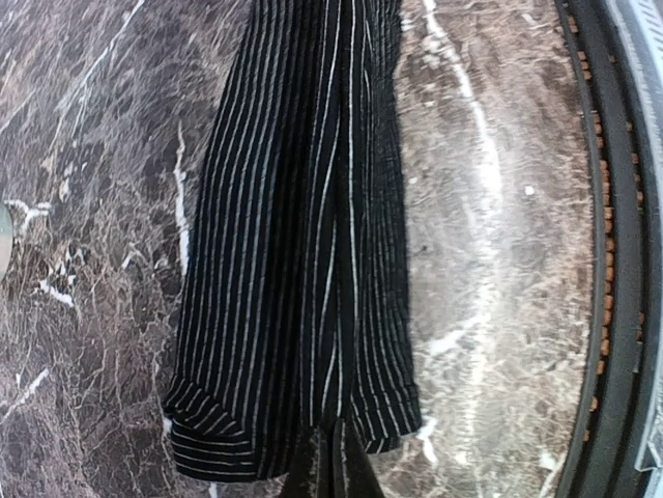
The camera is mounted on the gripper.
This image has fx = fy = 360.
In camera coordinates, the spot at pixel (507, 170) has a depth of 16.6 cm.
In terms of distance to the camera, between the spot at pixel (114, 352) and the spot at pixel (106, 26) the larger belongs to the spot at pixel (106, 26).
In this image, the depth of the spot at pixel (588, 377) is roughly 14.4 cm.
The 3D distance between the spot at pixel (106, 26) and the spot at pixel (114, 352) comes to 26.1 cm.
In camera coordinates, the spot at pixel (385, 295) has a depth of 16.1 cm.
Seen from the camera, the spot at pixel (591, 37) lies at a depth of 17.2 cm.
The straight-line distance between the spot at pixel (588, 377) and the spot at pixel (591, 37) is 22.7 cm.
